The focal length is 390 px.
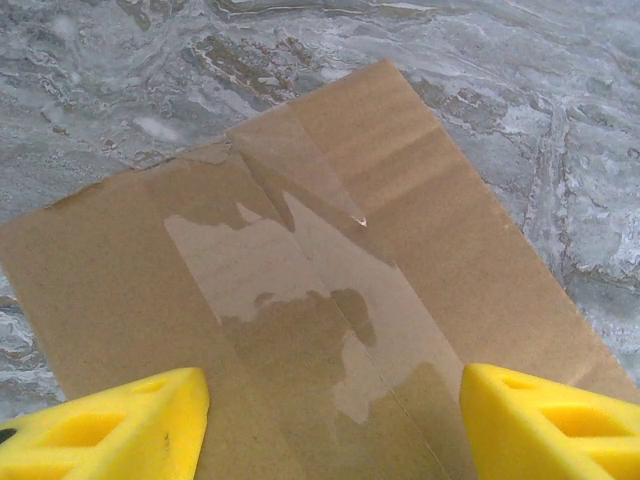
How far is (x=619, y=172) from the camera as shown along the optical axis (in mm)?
368

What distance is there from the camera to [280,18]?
13.43 inches

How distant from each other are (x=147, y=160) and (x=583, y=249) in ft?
1.177

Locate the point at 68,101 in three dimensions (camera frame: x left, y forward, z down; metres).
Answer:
(0.185, 0.281, -0.101)

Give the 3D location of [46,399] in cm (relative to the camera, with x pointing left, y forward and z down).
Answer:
(16.2, 22.5, 9.2)

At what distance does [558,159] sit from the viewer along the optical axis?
1.173 ft

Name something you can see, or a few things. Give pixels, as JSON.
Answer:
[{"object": "box", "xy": [300, 300]}]

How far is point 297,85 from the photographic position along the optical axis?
0.324 metres

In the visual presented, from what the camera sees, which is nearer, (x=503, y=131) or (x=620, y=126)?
(x=503, y=131)

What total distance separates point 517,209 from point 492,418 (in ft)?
0.967

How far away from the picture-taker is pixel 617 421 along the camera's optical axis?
6.4 centimetres

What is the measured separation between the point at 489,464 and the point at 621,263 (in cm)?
34.4

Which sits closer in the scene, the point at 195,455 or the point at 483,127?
the point at 195,455

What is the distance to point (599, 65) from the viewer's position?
1.336 ft

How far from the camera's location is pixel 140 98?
0.293 m

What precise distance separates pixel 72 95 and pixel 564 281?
0.407 meters

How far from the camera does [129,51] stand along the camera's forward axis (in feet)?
0.992

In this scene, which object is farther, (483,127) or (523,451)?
(483,127)
